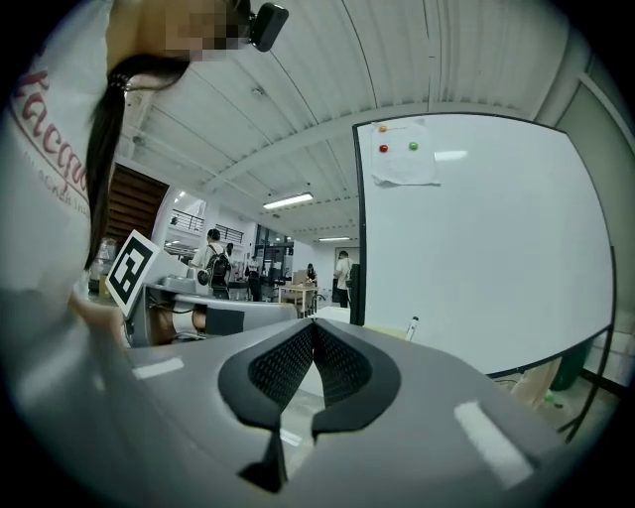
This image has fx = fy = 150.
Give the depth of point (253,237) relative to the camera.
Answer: 382 cm.
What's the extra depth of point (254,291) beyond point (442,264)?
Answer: 248 cm.
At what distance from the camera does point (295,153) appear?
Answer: 199 cm.
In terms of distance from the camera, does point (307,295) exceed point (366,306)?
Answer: Yep.
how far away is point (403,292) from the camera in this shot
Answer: 35 cm.
